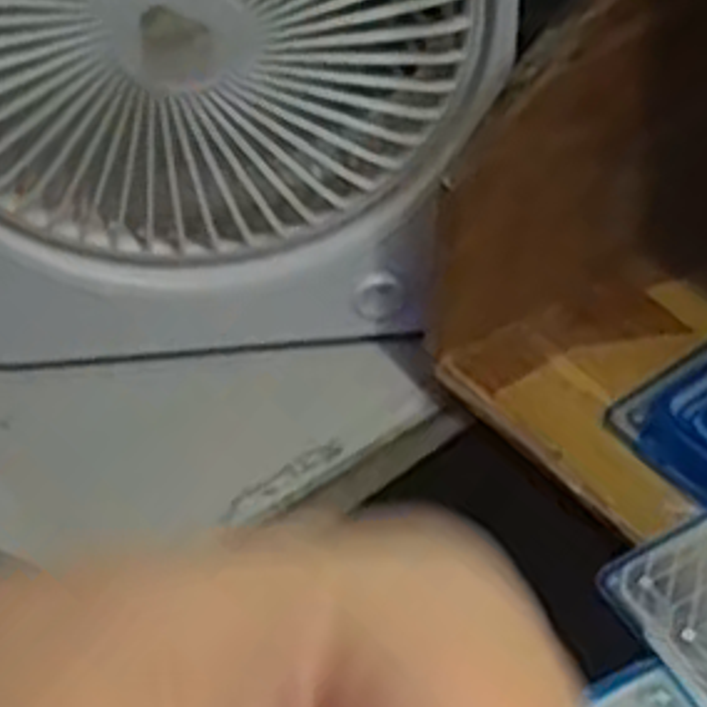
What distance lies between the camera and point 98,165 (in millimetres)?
427

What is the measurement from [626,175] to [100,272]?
0.17 meters

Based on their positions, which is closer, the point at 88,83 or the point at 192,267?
the point at 88,83

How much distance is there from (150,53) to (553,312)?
0.16 meters

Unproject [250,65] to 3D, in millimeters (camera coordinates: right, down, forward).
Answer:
(-29, -80, 396)

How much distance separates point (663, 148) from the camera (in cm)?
46.2

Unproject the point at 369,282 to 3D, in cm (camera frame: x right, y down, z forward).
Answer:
(0.5, -2.3, 45.8)

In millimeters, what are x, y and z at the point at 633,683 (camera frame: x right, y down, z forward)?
(64, 76, 321)

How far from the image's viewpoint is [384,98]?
16.78 inches

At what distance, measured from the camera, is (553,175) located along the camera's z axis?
42.7 centimetres

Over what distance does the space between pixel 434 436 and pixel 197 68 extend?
13.5 cm

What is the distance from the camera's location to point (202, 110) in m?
0.41

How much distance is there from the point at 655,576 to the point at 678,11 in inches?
6.79

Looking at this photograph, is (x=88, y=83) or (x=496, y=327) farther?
(x=496, y=327)

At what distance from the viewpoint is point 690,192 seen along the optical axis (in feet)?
1.60

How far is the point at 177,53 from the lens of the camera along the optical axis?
39.4 cm

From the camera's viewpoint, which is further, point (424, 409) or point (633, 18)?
point (424, 409)

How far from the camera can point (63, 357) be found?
471mm

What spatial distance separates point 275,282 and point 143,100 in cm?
8.0

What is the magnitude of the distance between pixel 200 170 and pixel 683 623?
20.0 centimetres

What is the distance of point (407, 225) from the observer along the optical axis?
446mm
